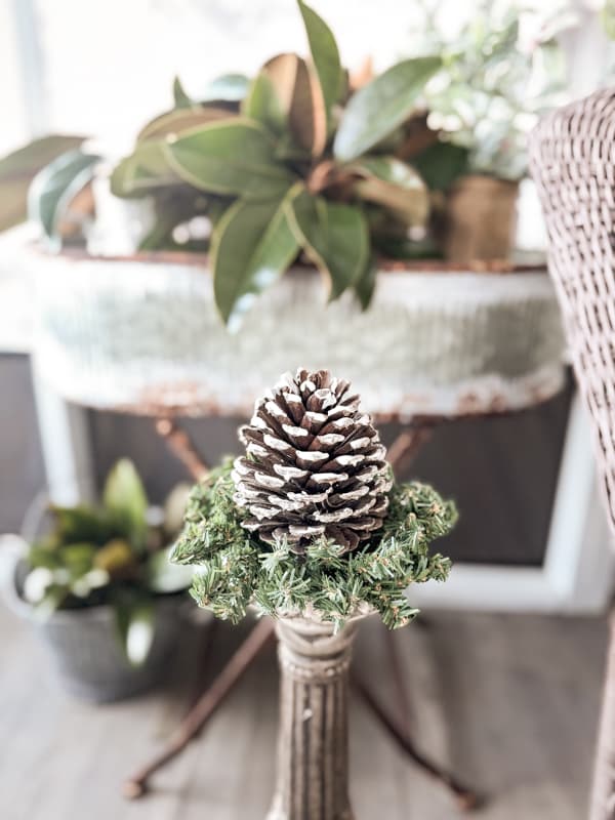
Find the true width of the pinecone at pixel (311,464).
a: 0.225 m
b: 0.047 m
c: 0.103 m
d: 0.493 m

c

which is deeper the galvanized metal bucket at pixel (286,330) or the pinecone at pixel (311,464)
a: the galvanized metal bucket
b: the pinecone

a

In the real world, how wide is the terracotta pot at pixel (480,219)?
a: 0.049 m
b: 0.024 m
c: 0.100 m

c

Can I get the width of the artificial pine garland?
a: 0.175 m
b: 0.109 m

a

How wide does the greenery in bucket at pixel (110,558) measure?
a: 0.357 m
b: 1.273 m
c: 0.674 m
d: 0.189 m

d

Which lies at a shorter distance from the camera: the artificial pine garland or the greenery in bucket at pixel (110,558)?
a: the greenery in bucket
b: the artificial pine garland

b

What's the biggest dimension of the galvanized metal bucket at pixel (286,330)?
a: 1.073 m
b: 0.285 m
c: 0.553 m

c

